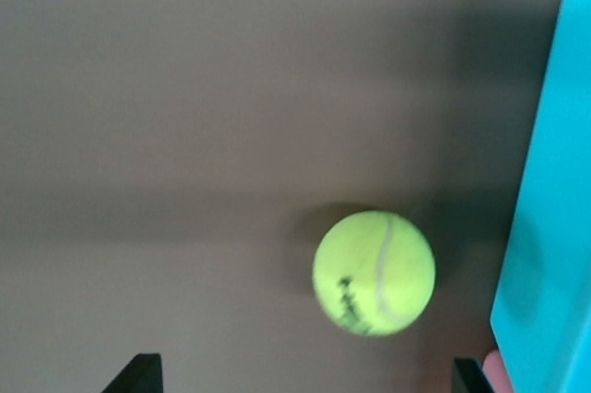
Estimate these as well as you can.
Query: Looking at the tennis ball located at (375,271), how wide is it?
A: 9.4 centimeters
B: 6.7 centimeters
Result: B: 6.7 centimeters
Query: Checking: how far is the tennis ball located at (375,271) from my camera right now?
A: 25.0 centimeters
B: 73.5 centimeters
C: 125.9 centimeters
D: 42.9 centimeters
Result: A: 25.0 centimeters
